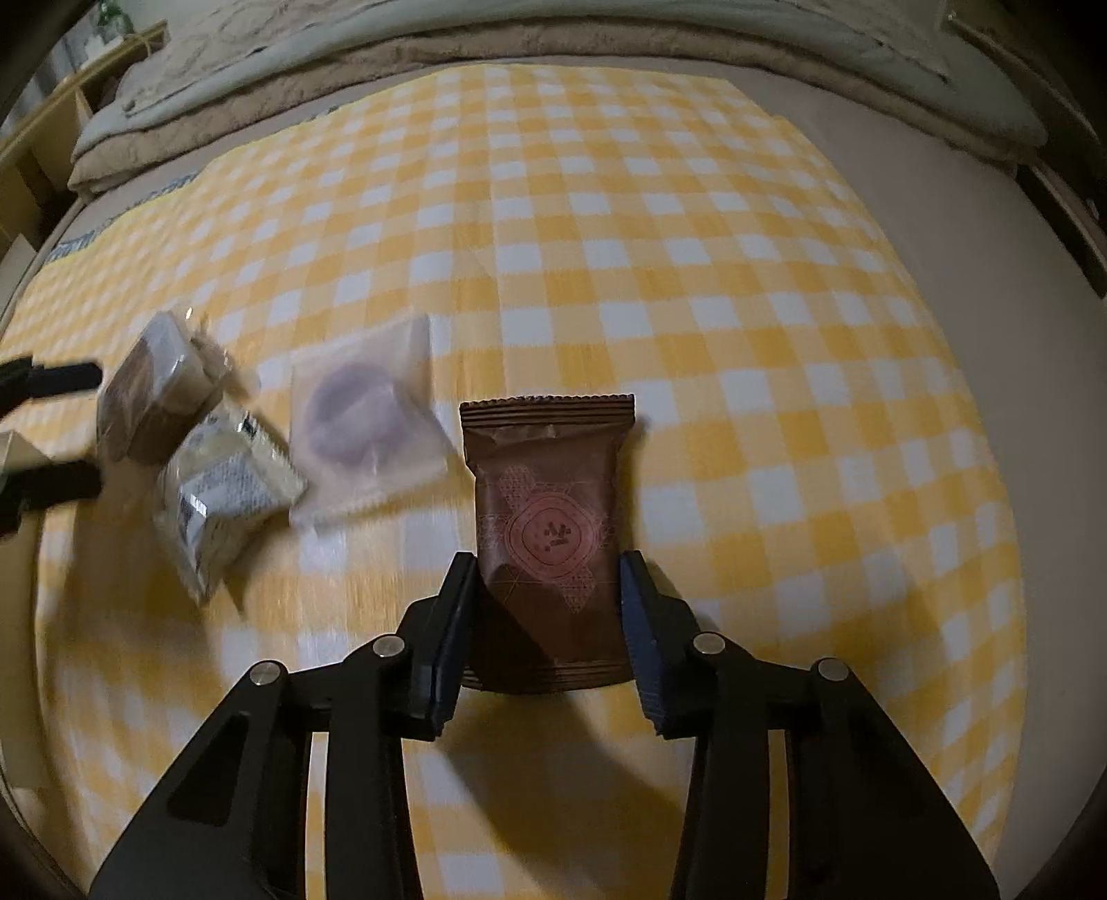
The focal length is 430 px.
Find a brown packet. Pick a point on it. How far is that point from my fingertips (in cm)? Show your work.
Where the fingertips would meet: pixel (549, 571), depth ≈ 12.9 cm
Brown packet: pixel (547, 629), depth ≈ 10.5 cm
Ahead = object depth − fingertip depth = 10.5 − 12.9 = -2.4 cm
Right of the fingertips ≈ -0.1 cm
Down from the fingertips ≈ 0.9 cm
Straight-line distance = √(ahead² + right² + down²) = √((-2.4)² + (-0.1)² + 0.9²) = 2.6 cm
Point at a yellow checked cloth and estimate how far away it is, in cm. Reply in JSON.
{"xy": [582, 229], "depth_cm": 17.1}
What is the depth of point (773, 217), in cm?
17.5
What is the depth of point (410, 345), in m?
0.149
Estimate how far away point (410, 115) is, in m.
0.224
